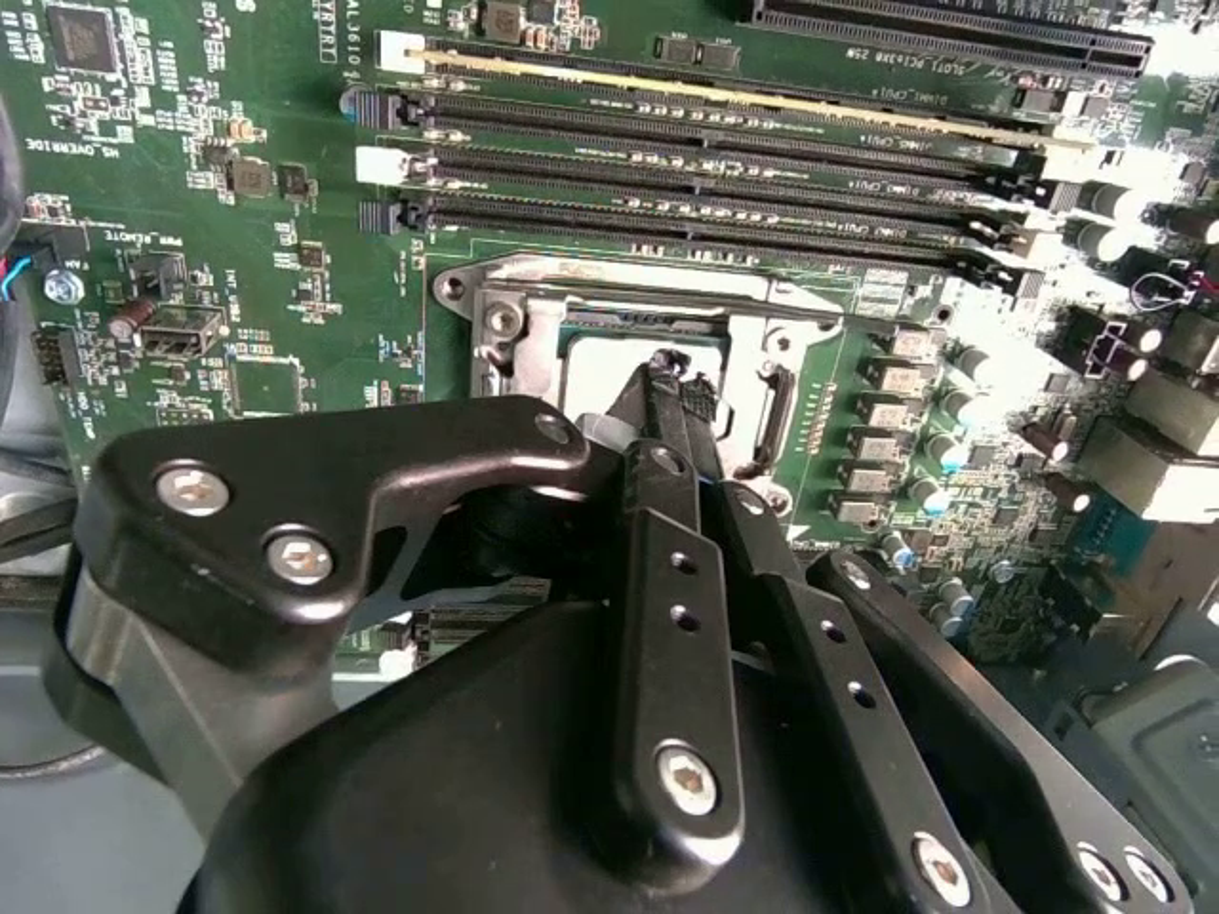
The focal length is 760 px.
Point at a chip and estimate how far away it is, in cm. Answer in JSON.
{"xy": [82, 33], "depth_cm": 14.8}
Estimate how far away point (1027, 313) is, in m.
0.199
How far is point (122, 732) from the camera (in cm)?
7.6
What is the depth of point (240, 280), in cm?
17.4
